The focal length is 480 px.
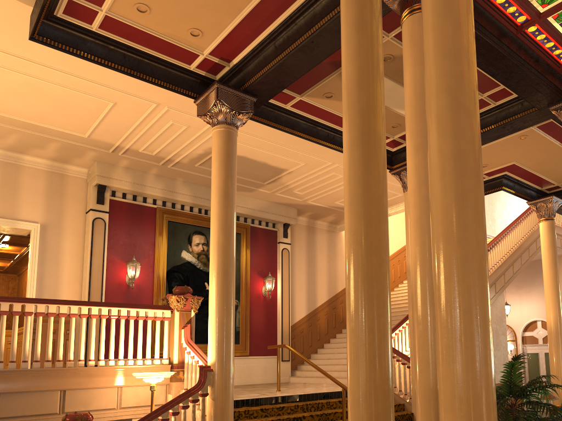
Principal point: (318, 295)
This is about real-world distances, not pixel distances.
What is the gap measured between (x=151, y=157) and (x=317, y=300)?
640cm

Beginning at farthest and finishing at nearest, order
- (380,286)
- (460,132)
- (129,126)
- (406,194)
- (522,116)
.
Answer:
(406,194) → (129,126) → (522,116) → (380,286) → (460,132)

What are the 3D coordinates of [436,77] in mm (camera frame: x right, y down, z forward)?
(765, -1452, 3177)

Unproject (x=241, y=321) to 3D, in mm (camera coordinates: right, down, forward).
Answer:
(-1946, 665, 12147)

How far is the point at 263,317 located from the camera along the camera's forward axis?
12646 millimetres

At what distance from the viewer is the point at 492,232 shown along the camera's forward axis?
21.6 m

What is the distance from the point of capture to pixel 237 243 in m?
12.3

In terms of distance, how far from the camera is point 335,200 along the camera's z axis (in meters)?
12.8

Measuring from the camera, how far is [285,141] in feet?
30.3

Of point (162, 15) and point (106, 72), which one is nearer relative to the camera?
point (162, 15)

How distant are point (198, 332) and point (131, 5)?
287 inches

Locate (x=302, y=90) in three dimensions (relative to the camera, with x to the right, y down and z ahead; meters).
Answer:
(-0.29, -3.13, 7.29)

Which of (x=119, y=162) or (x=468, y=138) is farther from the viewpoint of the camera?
(x=119, y=162)

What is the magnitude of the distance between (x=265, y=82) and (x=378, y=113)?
131 inches

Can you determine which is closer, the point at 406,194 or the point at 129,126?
the point at 129,126

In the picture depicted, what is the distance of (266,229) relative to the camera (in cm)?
1302

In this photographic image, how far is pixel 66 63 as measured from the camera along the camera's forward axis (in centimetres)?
667

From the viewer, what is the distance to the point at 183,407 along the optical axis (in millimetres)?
5898

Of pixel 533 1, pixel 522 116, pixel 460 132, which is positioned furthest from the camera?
pixel 522 116

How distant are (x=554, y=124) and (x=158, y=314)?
752 centimetres

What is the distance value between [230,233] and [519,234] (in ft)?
37.4

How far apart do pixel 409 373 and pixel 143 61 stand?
6.88 m

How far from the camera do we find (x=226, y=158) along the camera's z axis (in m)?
6.60
